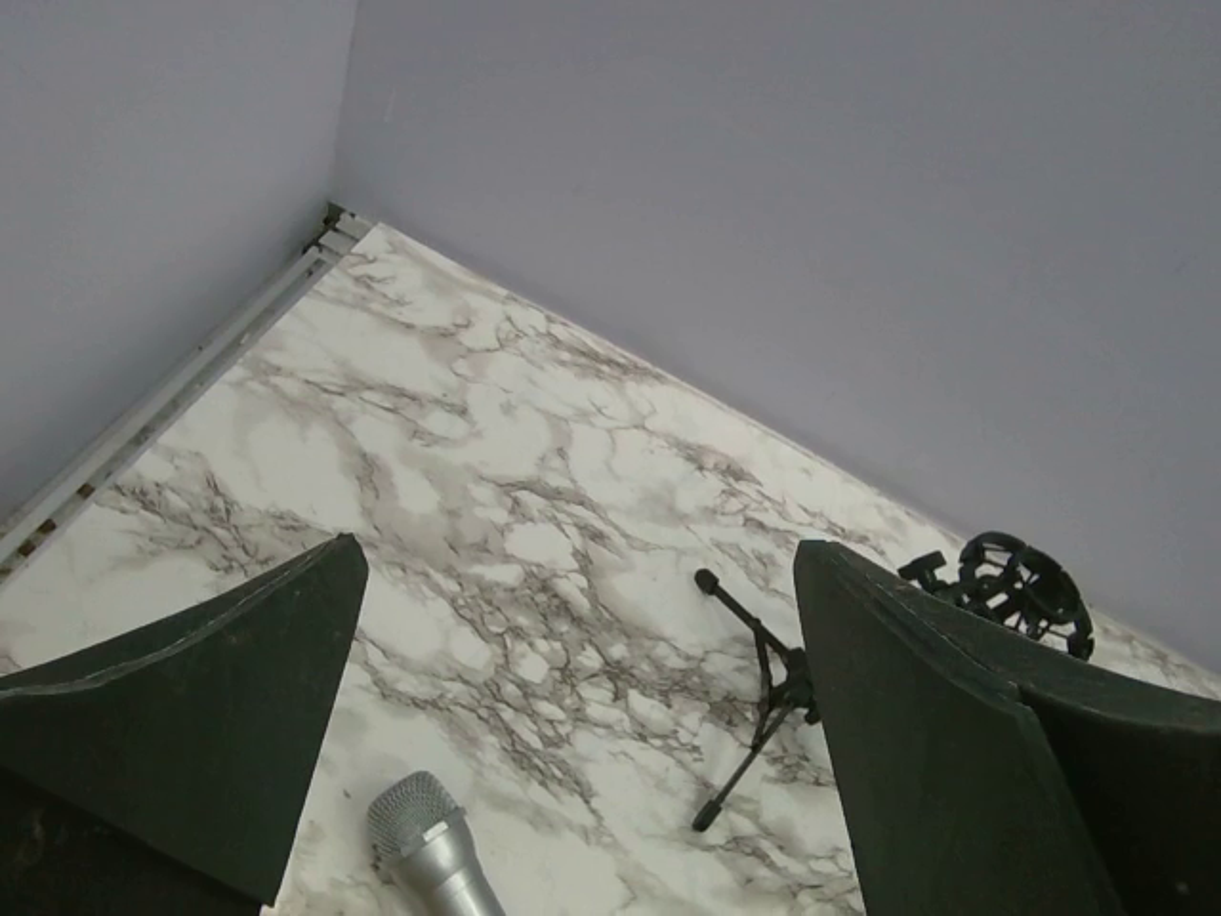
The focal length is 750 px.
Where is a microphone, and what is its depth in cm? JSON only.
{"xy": [422, 838], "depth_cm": 37.8}
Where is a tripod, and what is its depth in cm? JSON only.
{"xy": [790, 695], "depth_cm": 52.5}
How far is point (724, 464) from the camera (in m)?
0.710
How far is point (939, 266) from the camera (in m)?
0.617
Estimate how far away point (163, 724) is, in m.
0.081
